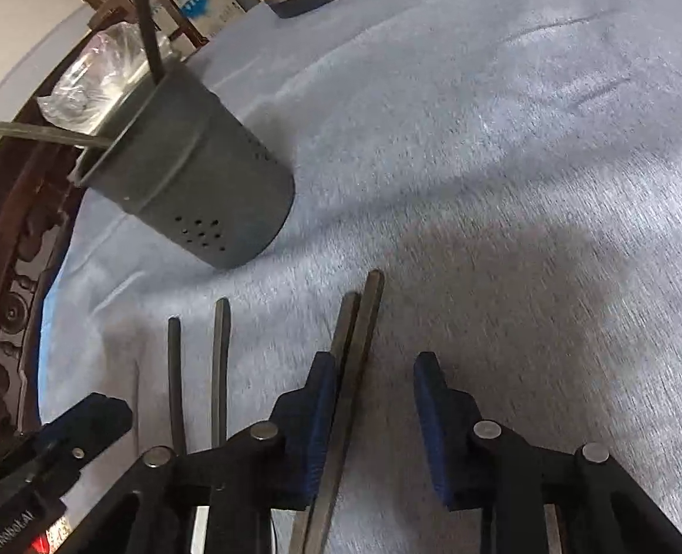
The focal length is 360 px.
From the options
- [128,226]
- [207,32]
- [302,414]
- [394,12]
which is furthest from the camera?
[207,32]

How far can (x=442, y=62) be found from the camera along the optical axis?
0.174m

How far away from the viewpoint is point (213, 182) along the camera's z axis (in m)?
0.154

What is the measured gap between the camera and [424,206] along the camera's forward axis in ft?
0.465

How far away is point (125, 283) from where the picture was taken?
254mm

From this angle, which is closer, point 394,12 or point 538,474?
point 538,474

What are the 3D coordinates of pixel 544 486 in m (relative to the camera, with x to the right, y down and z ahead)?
(0.041, 0.045, 0.057)

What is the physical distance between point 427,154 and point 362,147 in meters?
0.038

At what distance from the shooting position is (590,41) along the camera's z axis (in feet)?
0.424

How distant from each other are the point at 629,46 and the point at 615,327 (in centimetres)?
15.7

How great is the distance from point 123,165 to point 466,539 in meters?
0.187

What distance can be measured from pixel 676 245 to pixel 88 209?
57.8cm

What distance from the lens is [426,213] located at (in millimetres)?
140

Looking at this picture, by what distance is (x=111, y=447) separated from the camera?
0.192 metres

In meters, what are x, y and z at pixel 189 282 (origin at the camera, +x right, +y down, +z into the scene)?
(-0.091, 0.004, 0.204)

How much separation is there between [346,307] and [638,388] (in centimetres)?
11.0

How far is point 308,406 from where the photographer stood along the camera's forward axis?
9.1 cm

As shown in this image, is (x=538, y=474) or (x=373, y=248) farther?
(x=373, y=248)

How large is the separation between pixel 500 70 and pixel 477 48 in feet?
0.092

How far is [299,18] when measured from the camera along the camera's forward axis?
0.322 meters

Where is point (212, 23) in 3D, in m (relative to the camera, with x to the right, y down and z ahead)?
(-0.758, -1.403, 1.565)

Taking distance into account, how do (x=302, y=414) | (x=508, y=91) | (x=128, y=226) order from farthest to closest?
1. (x=128, y=226)
2. (x=508, y=91)
3. (x=302, y=414)

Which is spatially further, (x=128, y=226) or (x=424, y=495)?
(x=128, y=226)
